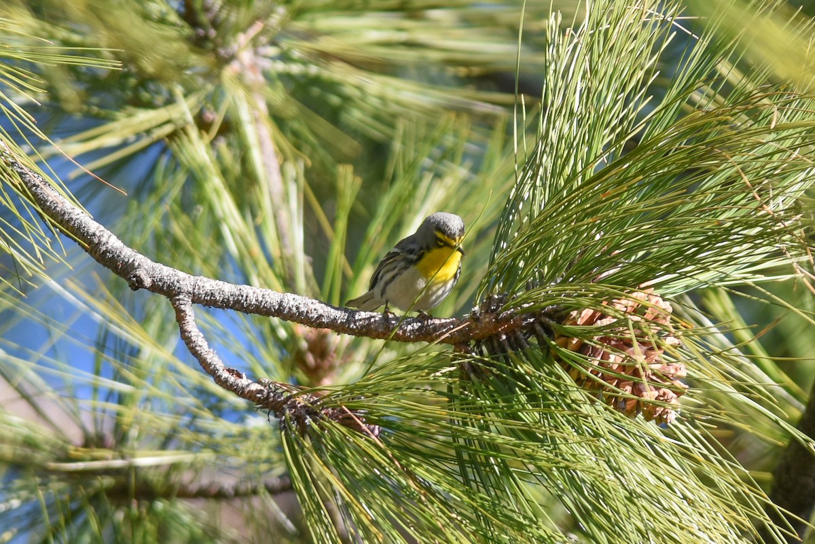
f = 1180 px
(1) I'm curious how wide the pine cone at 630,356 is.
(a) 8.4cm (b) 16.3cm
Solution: (a) 8.4cm
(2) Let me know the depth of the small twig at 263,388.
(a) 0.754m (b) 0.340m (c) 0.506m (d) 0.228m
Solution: (a) 0.754m
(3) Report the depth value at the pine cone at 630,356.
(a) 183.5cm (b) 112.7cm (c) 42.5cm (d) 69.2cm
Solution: (d) 69.2cm
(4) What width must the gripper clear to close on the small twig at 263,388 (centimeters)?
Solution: 1.6cm
